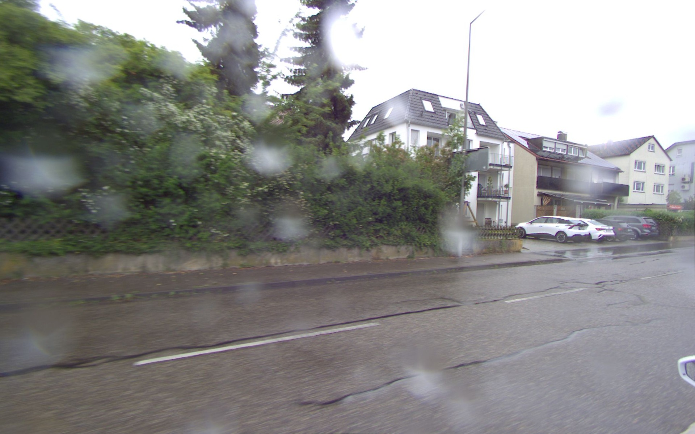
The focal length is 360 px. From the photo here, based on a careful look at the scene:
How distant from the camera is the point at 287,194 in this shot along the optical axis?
9891 millimetres

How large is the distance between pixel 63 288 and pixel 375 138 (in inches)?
347

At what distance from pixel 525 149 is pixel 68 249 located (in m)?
37.8

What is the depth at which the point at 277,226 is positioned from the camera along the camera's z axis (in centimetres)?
984

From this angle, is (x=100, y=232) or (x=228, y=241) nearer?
(x=100, y=232)

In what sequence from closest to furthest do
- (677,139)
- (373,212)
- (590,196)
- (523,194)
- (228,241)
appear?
(228,241)
(373,212)
(523,194)
(590,196)
(677,139)

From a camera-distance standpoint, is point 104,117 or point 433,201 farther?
point 433,201

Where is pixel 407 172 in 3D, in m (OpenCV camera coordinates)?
(1.93, -1.53, 12.03)

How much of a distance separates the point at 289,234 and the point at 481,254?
23.7 ft

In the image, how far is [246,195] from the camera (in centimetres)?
942

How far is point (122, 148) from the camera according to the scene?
26.0 ft

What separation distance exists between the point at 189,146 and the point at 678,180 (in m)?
70.7

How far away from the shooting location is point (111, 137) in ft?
26.5

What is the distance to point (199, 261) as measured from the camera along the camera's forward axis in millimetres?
8825

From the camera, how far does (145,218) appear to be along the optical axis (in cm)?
819

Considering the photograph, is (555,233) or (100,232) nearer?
(100,232)

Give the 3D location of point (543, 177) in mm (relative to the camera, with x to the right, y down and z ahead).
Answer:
(19487, -4119, 35887)

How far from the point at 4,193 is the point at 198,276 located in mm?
3990

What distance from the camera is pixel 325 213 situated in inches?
415

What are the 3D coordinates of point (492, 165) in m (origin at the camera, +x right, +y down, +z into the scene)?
(13.15, -4.83, 32.86)

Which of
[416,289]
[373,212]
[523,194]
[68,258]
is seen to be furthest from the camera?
[523,194]

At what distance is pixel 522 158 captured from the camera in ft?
119

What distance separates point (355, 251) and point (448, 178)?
180 inches
